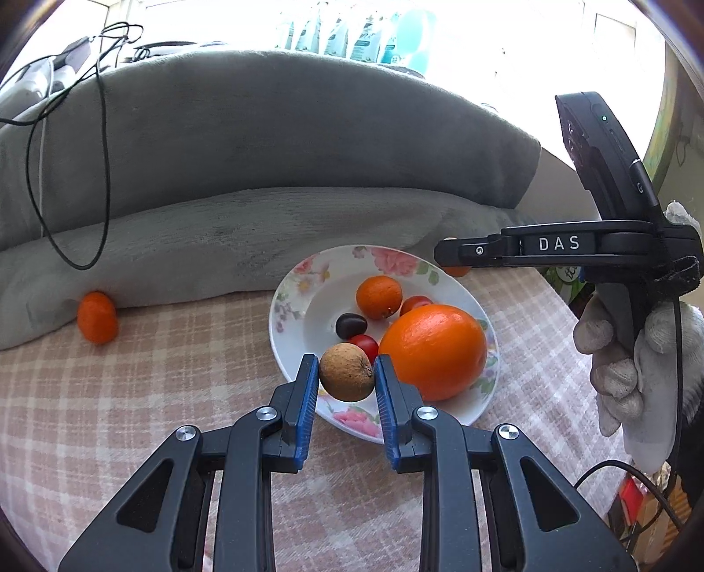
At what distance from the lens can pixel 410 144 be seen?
0.239 metres

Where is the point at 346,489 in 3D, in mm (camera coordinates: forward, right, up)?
(134, 0, -121)

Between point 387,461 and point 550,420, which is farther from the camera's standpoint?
point 550,420

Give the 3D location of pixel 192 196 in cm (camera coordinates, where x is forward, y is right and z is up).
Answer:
(19.6, -13.3, 8.2)

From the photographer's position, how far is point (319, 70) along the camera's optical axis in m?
0.161

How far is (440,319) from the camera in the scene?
0.157m

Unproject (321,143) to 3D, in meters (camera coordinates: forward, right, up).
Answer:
(0.211, -0.022, 0.130)

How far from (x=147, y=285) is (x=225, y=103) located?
15.6 centimetres

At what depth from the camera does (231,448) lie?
6.2 centimetres

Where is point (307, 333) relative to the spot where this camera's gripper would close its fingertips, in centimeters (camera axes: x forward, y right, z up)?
(6.0, -2.8, 0.5)

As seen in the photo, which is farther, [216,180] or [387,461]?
[216,180]

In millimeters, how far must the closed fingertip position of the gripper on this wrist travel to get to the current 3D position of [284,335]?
59

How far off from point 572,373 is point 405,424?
0.981 feet

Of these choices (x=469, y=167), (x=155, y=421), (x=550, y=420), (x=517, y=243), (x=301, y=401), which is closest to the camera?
(x=301, y=401)

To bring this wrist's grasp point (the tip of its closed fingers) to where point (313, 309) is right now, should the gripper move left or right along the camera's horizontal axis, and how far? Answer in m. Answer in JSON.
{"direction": "left", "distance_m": 0.025}

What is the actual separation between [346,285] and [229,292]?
0.334 ft

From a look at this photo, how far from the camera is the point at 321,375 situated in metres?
0.112

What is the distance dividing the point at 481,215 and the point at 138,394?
1.310 feet

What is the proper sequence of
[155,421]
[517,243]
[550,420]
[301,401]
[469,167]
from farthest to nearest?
1. [469,167]
2. [550,420]
3. [155,421]
4. [517,243]
5. [301,401]

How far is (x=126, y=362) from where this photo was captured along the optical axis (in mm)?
152

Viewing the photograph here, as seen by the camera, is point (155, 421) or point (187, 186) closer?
point (155, 421)

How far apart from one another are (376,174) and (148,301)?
0.244 metres

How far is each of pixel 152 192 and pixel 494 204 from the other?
421mm

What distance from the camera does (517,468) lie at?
4.9cm

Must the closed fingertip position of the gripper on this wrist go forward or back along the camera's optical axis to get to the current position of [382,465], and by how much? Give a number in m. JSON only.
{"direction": "forward", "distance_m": 0.019}

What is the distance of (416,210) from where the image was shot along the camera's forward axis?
0.267 meters

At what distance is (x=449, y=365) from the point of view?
5.77 inches
